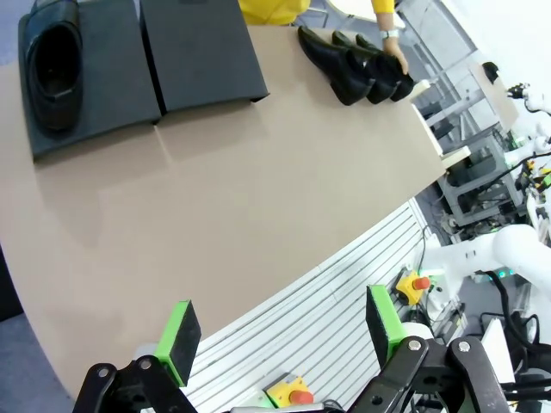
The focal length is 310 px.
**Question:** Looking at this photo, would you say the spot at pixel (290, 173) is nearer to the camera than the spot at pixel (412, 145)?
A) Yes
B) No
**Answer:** A

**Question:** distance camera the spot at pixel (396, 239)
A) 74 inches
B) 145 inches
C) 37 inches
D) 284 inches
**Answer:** C

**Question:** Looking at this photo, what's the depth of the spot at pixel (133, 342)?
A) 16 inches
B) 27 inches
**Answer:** A

